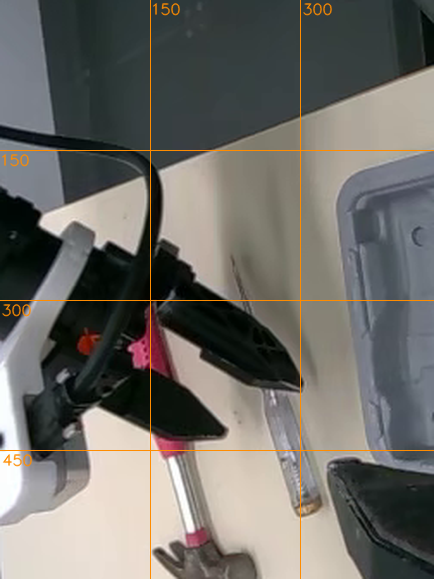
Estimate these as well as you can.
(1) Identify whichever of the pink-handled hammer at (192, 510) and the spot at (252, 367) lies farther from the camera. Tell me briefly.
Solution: The pink-handled hammer at (192, 510) sits farther back.
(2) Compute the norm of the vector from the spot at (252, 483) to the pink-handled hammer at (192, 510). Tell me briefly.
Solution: That's roughly 5.0 cm.
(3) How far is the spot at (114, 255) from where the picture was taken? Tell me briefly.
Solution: The spot at (114, 255) sits about 28.1 cm away.
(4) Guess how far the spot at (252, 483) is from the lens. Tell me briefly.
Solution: It's roughly 35.5 cm from the lens.
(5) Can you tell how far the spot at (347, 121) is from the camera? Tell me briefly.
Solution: The spot at (347, 121) sits about 27.5 cm away.
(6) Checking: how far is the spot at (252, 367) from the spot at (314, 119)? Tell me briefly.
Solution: Somewhere around 10.9 cm.
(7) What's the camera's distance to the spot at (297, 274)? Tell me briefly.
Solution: The camera is 31.0 cm from the spot at (297, 274).
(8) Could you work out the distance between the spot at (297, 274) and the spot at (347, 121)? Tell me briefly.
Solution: That's roughly 7.3 cm.
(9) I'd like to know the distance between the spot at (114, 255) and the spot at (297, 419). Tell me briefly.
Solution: I get 11.7 cm.
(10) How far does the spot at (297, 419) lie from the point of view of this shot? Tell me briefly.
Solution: Close to 32.2 cm.
